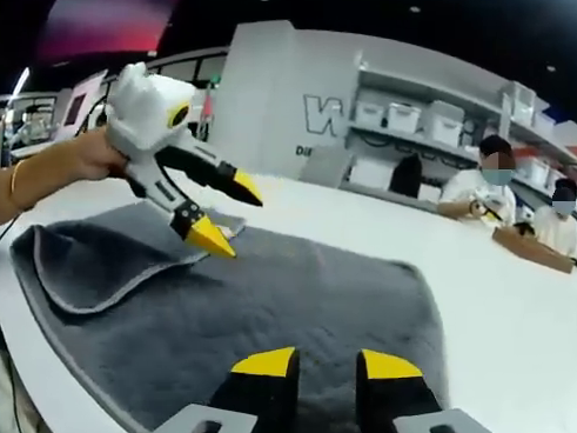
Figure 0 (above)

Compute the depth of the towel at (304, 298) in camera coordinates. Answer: ~0.232 m.
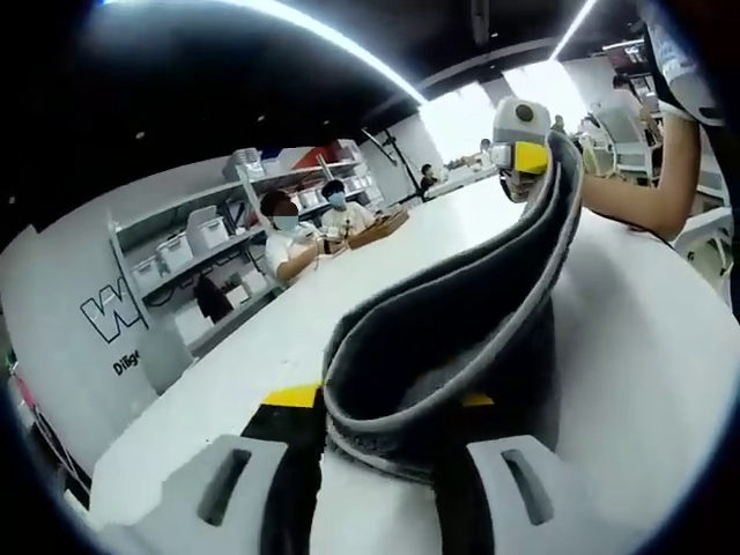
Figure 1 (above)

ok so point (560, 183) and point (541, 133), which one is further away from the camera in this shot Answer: Point (541, 133).
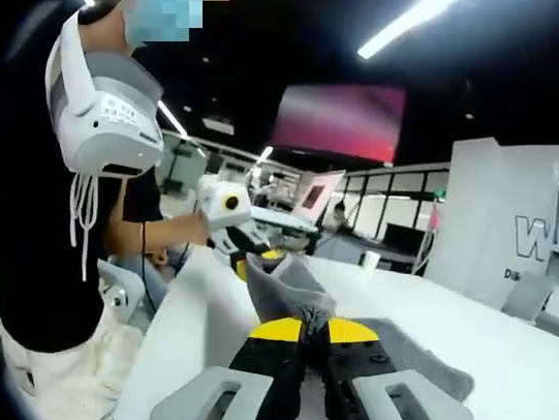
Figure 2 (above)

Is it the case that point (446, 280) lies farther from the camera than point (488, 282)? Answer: Yes.
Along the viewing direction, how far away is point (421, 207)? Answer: ~3.331 m.
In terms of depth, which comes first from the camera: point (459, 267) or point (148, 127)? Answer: Point (148, 127).
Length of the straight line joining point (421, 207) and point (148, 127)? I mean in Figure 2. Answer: ~4.100 m.
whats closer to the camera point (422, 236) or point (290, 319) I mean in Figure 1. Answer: Point (290, 319).
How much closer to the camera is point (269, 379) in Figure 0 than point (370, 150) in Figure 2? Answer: 0.670 m.
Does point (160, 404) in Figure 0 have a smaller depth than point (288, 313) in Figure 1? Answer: Yes.
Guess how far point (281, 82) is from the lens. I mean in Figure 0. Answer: ~2.580 m.
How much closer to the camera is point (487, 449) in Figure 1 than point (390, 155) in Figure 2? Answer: 0.648 m.
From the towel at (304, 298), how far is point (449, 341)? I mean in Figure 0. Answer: ~0.151 m.
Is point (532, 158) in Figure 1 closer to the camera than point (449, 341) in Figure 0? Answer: Yes.
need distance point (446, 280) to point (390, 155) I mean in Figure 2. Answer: ~2.341 m.
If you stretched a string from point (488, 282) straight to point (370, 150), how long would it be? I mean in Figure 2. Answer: ~2.281 m.
